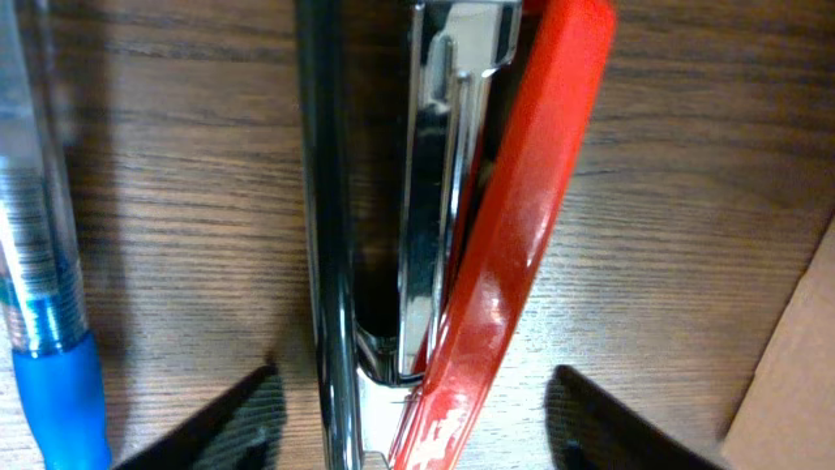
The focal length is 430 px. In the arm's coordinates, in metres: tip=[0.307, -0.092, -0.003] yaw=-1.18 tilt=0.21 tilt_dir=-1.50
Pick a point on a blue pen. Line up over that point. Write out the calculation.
Blue pen: pixel (42, 289)
Spot straight below the gripper: (414, 385)
Offset right in the image ≈ -0.062 m
Offset up in the image ≈ 0.034 m
Image right, in the arm's axes = (cos(yaw), sin(yaw)) = (cos(-1.18), sin(-1.18)) = (0.381, -0.925)
Image up, in the arm's axes = (-sin(yaw), cos(yaw)) = (0.925, 0.381)
Move = offset right × image right + offset up × image up = -0.062 × (0.381, -0.925) + 0.034 × (0.925, 0.381) = (0.008, 0.070) m
Target = tip + move = (0.307, -0.092) + (0.008, 0.070) = (0.315, -0.022) m
Distance to move = √(0.008² + 0.070²) = 0.070 m
Lined up before moving (within 0.02 m)? 0.070 ≥ 0.02, so no
